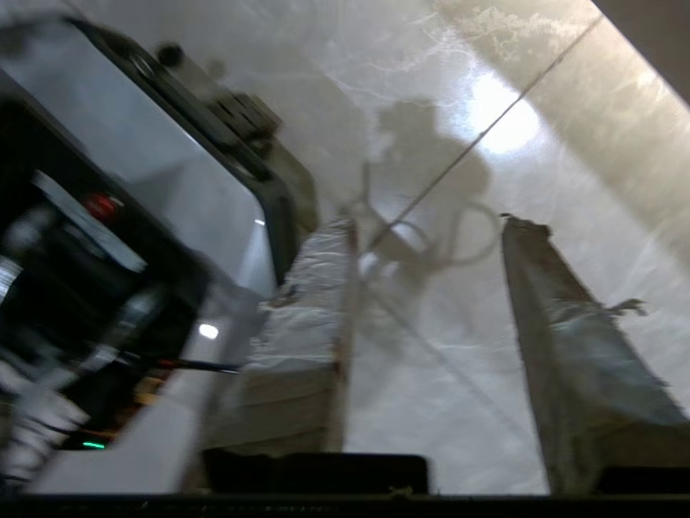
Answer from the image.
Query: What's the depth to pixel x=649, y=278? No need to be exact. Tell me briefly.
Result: The depth is 61 centimeters.
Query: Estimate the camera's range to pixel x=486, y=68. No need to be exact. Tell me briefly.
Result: Depth: 59 centimeters.
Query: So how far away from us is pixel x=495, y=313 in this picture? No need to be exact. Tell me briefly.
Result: Around 68 centimeters.
